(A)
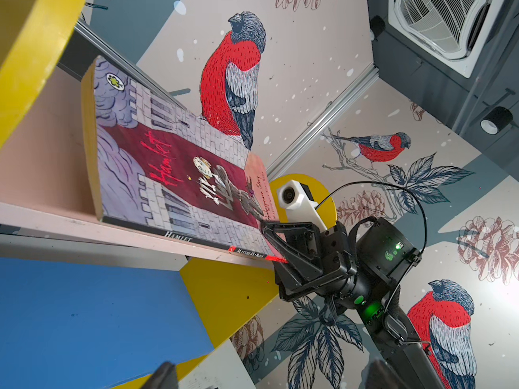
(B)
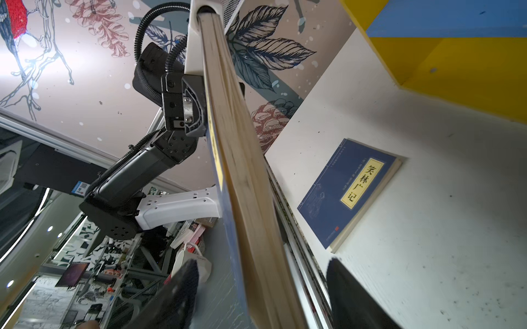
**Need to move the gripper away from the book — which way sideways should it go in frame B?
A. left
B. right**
A.

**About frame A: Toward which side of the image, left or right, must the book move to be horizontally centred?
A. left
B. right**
B.

